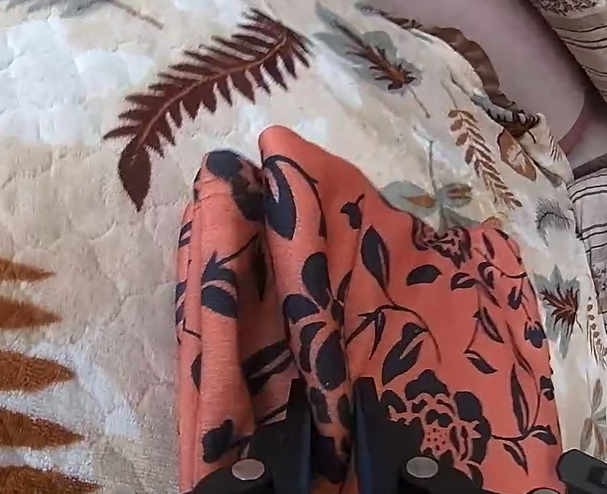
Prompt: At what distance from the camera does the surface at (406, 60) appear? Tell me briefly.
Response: Roughly 42.5 centimetres.

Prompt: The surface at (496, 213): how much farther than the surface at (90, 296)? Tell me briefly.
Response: Approximately 28.4 centimetres.

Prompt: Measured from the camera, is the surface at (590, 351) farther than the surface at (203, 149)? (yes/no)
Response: Yes.

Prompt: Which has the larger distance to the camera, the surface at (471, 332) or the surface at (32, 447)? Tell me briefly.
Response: The surface at (471, 332).

